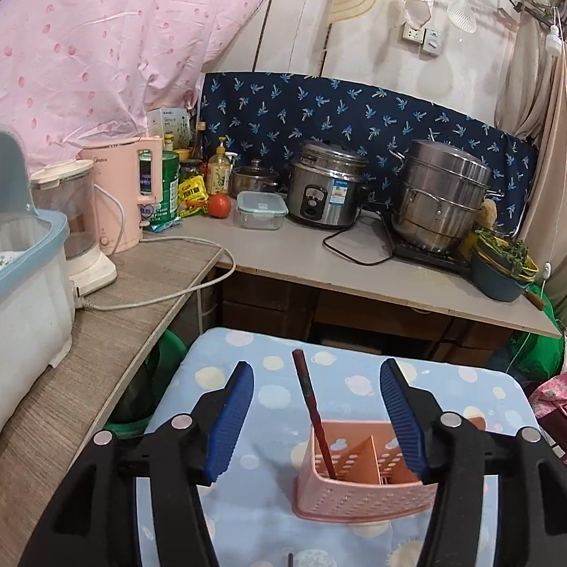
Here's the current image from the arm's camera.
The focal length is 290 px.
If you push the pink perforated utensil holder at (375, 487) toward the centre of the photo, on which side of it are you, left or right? right
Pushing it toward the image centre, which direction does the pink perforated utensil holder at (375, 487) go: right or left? left
